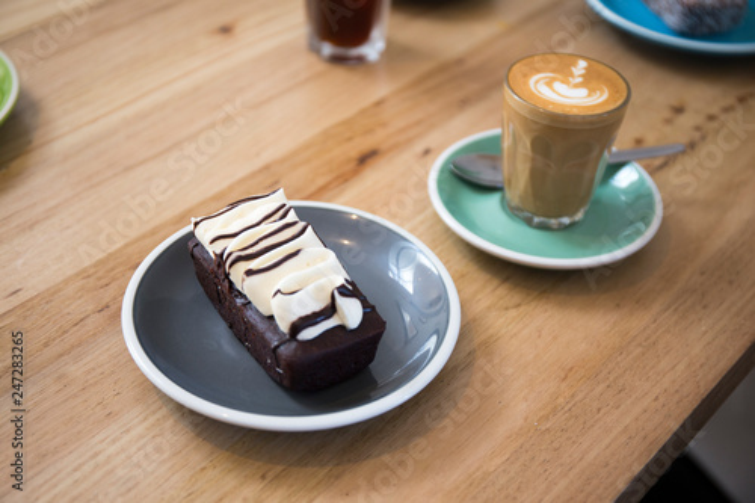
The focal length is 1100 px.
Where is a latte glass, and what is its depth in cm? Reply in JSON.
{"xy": [557, 135], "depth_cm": 59.5}
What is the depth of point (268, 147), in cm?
68.3
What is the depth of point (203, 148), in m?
0.679
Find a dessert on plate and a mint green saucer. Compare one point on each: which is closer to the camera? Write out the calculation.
Dessert on plate: at (284, 293), depth: about 50.2 cm
Mint green saucer: at (547, 248), depth: about 61.1 cm
Comparison: 50.2 < 61.1
Closer: dessert on plate
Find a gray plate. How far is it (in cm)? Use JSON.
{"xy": [234, 373], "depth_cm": 51.7}
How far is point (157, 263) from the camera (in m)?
0.554
